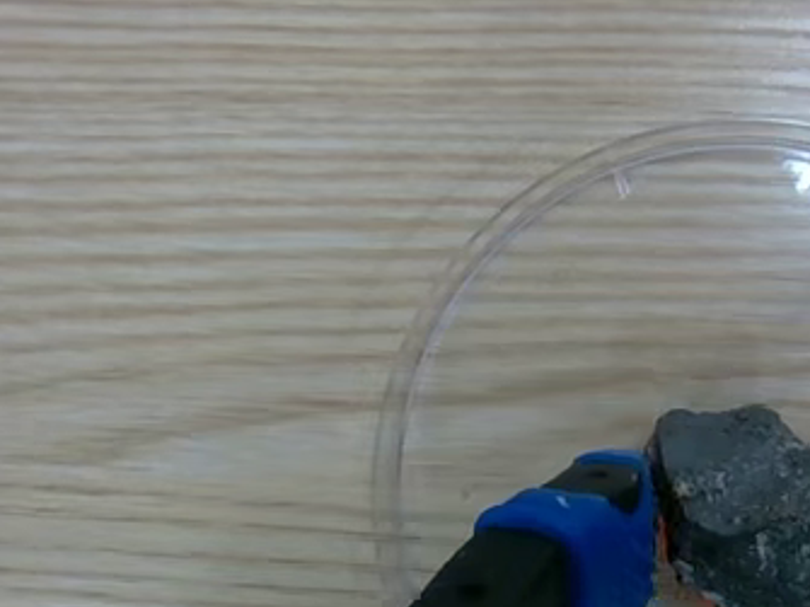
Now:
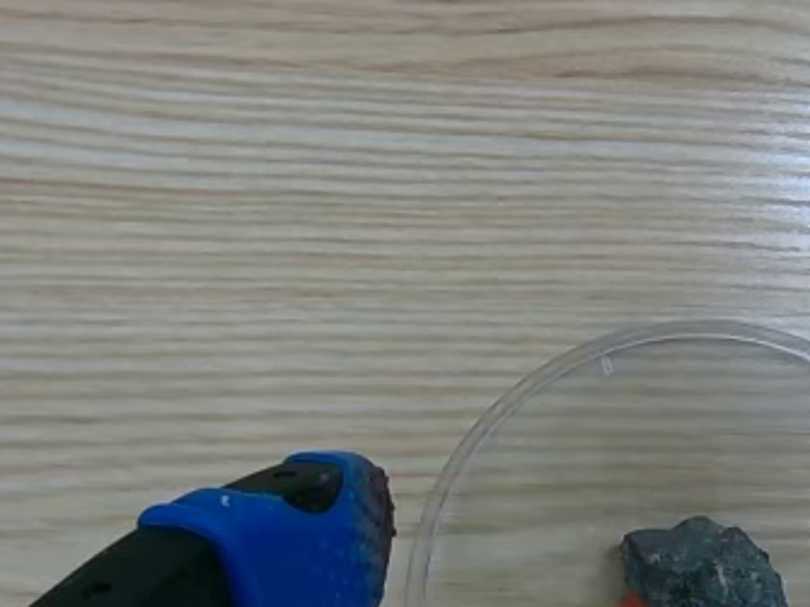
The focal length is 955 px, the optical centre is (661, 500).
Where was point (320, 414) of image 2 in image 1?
[262, 255]
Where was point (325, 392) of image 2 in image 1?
[267, 227]
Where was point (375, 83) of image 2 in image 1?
out of view
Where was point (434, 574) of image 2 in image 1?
[408, 454]
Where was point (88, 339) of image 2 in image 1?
out of view
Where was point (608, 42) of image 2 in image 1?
out of view
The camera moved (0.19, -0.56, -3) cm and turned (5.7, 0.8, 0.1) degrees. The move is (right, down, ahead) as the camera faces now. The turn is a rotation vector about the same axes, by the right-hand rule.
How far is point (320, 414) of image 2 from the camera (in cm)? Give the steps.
Same point in image 1: (262, 255)
Lens distortion: small
Corrected for the turn = (262, 255) rotated by (-5.7, -0.8, -0.1) degrees = (254, 354)
Shift in x = 254 - 320 = -66 px
Pixels from centre = 254 - 661 = -407 px
Depth = (focal length * move right - pixels from centre * move ahead) / shift = (955 * 0.19 - (-407) * (-3)) / (-66) = (181.45 - 1221) / (-66) = -1039.55 / (-66) = 15.8 cm
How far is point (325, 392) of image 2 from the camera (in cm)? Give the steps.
Same point in image 1: (267, 227)
Lens distortion: small
Corrected for the turn = (267, 227) rotated by (-5.7, -0.8, -0.1) degrees = (260, 327)
Shift in x = 260 - 325 = -65 px
Pixels from centre = 260 - 661 = -401 px
Depth = (focal length * move right - pixels from centre * move ahead) / shift = (955 * 0.19 - (-401) * (-3)) / (-65) = (181.45 - 1203) / (-65) = -1021.55 / (-65) = 15.7 cm
